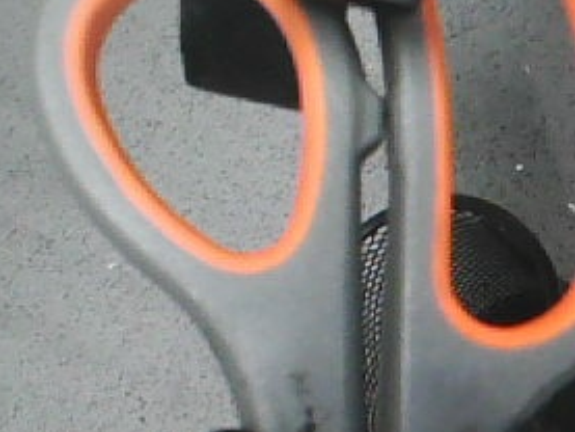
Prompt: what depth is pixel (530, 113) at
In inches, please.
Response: Along the camera's viewing axis, pixel (530, 113) is 16.8 inches out.

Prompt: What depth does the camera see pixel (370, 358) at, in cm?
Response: The distance between the lens and pixel (370, 358) is 16.9 centimetres.

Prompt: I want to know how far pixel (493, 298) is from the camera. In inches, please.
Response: Looking through the camera, pixel (493, 298) is about 12.8 inches away.

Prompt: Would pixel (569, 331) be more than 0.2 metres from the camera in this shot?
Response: Nope

